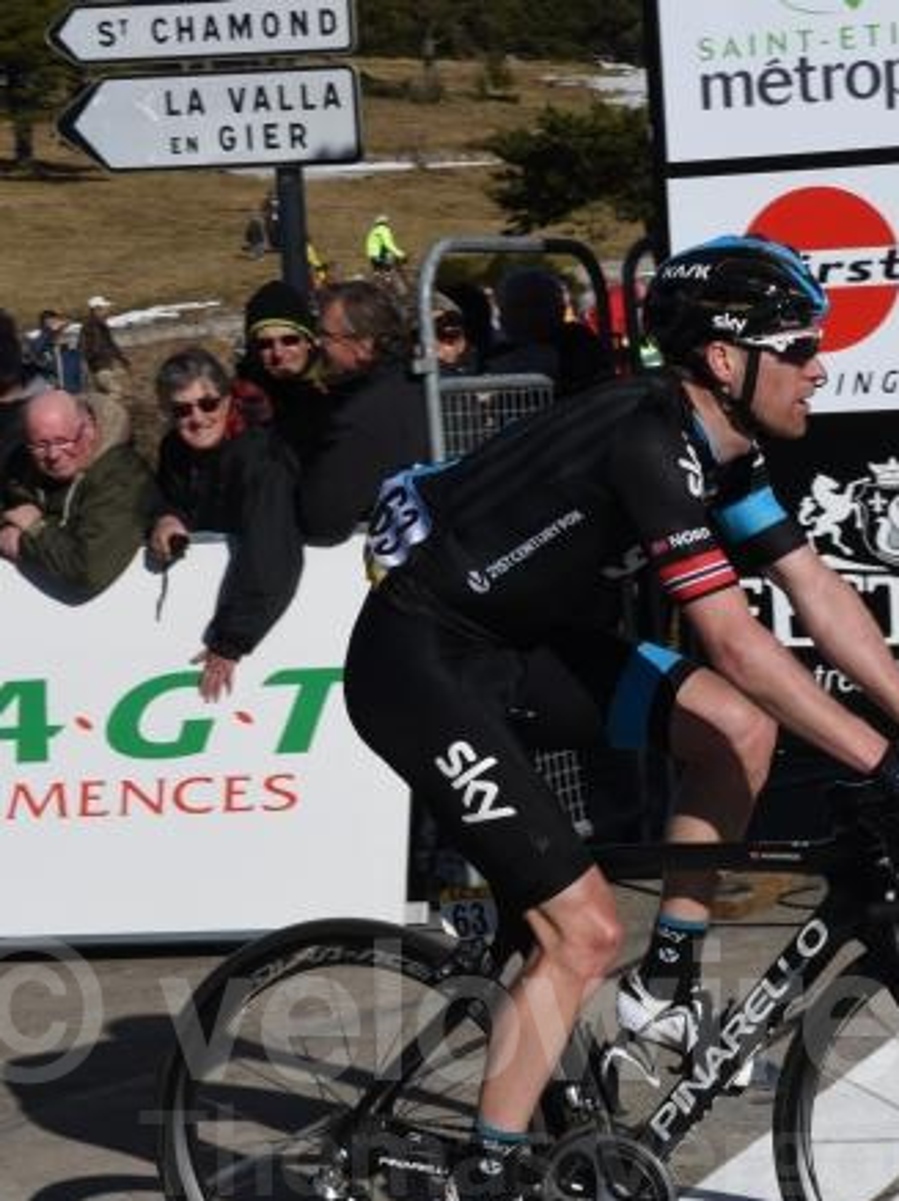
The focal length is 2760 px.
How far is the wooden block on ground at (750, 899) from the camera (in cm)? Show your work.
Endpoints: (715, 896), (794, 890)
Physical span ≈ 27.4 cm
Apparent span = √((794 − 715)² + (896 − 890)²) = 79 px
Depth = focal length × physical span / apparent span = 2760 × 27.4 / 79 = 957.3 cm
